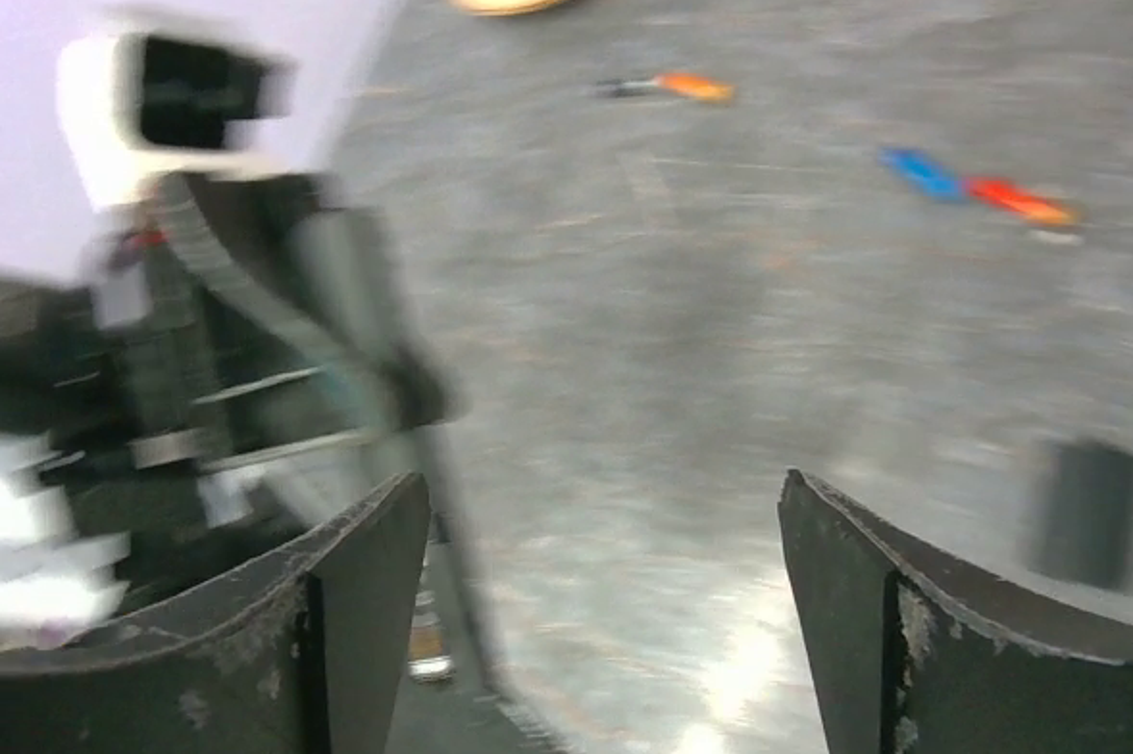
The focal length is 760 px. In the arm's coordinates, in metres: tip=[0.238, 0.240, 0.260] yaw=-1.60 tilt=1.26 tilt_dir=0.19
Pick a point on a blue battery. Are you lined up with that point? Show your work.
Blue battery: pixel (916, 166)
Spot straight below the gripper: (901, 569)
Gap right in the image ≈ 0.033 m
Gap up in the image ≈ 0.198 m
Image right, in the arm's axes = (cos(yaw), sin(yaw)) = (cos(-1.60), sin(-1.60)) = (-0.029, -1.000)
Image up, in the arm's axes = (-sin(yaw), cos(yaw)) = (1.000, -0.029)
Move = gap right * image right + gap up * image up = 0.033 * (-0.029, -1.000) + 0.198 * (1.000, -0.029) = (0.197, -0.039) m
New position = tip + move = (0.238, 0.240) + (0.197, -0.039) = (0.435, 0.201) m
Length of the move = sqrt(0.197^2 + (-0.039)^2) = 0.201 m
Lined up (within 0.02 m)? 0.201 >= 0.02, so no
